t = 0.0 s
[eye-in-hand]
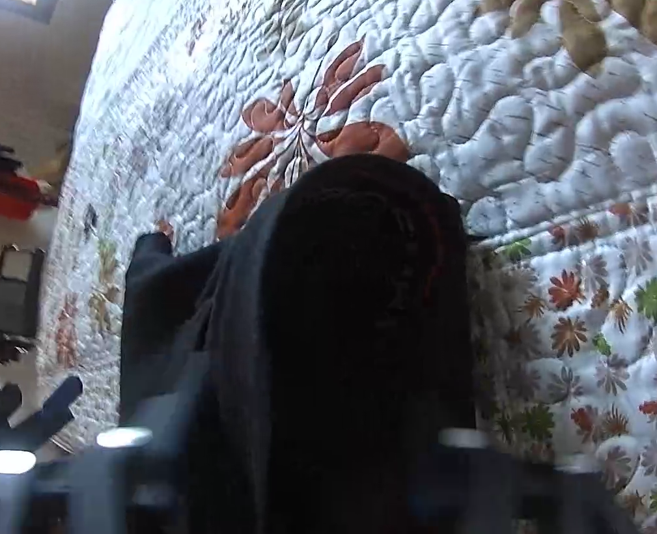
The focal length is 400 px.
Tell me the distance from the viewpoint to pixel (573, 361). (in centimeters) Around 12.0 cm
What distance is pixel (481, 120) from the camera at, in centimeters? Around 15.1 cm
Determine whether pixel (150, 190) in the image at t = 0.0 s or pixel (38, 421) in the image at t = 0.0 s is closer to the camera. Pixel (38, 421) in the image at t = 0.0 s
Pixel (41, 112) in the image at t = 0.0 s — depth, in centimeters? Around 228.6 cm
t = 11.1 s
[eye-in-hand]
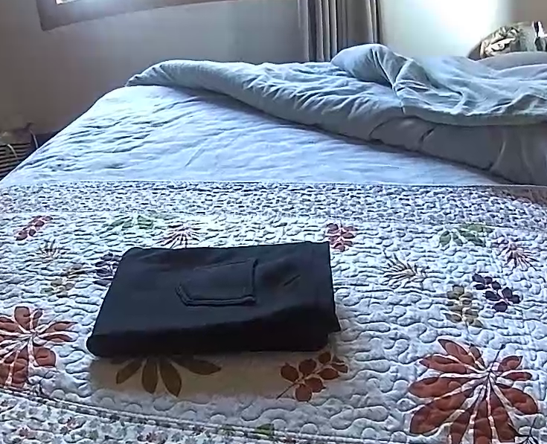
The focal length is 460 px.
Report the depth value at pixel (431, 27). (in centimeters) Around 203.4 cm
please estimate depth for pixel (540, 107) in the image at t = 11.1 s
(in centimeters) Around 93.0 cm
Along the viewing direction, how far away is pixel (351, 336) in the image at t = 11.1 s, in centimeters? Around 57.6 cm
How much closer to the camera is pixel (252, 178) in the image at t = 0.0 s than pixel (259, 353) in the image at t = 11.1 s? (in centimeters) 28.6 cm
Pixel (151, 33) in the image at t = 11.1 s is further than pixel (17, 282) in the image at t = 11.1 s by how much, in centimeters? Around 155.9 cm
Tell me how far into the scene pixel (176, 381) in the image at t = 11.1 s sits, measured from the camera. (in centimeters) Around 51.2 cm
